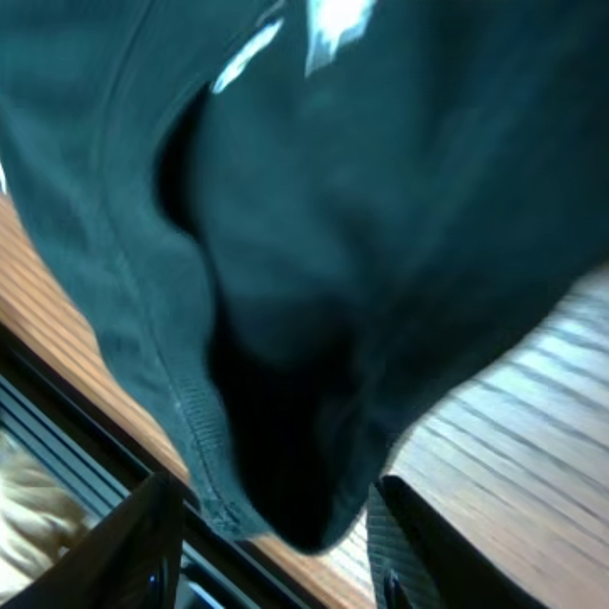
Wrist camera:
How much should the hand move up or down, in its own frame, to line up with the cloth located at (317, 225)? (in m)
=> up: 0.044 m
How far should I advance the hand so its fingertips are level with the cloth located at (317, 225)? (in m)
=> 0.020 m
